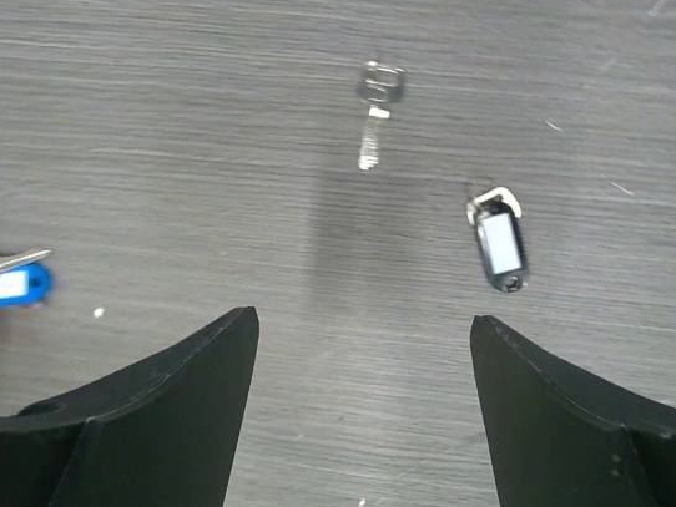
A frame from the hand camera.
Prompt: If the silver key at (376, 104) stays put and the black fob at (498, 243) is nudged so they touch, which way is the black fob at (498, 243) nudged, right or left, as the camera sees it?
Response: left

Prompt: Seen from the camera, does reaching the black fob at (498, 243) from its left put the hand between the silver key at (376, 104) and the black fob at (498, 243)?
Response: yes

